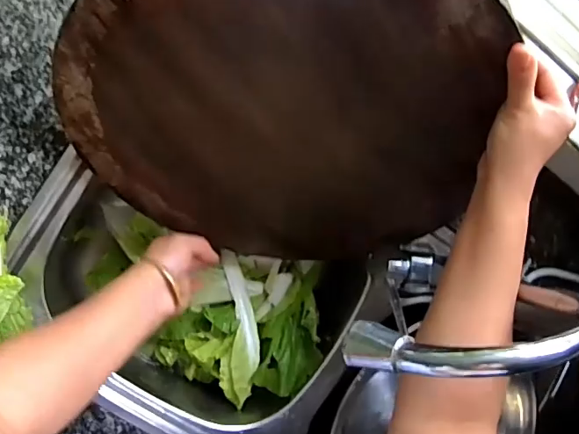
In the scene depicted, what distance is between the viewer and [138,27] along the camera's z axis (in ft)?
1.204

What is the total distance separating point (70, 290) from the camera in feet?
2.173

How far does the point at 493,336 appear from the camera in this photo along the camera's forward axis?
397 millimetres

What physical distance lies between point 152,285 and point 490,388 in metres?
0.308

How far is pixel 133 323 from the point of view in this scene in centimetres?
45.7

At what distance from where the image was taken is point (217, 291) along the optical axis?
625 millimetres

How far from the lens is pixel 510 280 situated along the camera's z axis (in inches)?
15.95

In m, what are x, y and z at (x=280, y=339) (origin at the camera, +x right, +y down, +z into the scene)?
(-0.008, 0.143, 0.627)

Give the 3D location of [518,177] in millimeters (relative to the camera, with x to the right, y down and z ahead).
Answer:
(174, -24, 384)

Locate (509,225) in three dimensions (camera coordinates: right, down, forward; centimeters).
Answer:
(17.1, 1.1, 39.8)

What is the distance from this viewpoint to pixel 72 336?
40.2 cm

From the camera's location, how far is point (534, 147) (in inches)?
14.89

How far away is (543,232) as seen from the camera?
2.228ft
